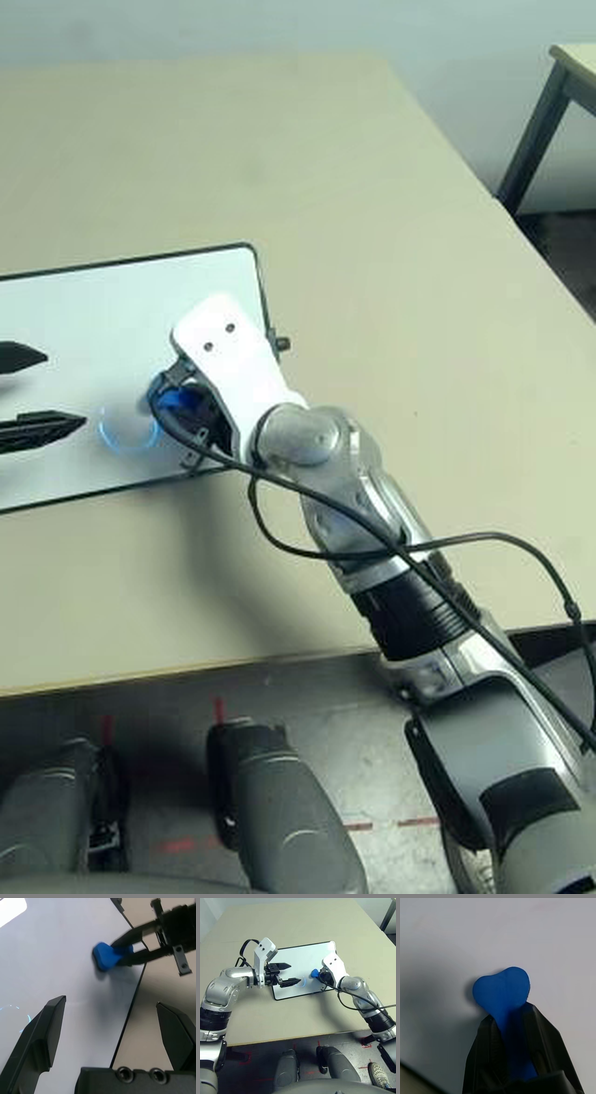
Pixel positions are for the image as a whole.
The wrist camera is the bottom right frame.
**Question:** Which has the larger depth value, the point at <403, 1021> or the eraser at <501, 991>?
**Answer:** point at <403, 1021>

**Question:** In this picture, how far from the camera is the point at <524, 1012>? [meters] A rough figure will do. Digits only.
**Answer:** 0.11

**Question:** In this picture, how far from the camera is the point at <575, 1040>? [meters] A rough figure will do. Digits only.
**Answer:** 0.14

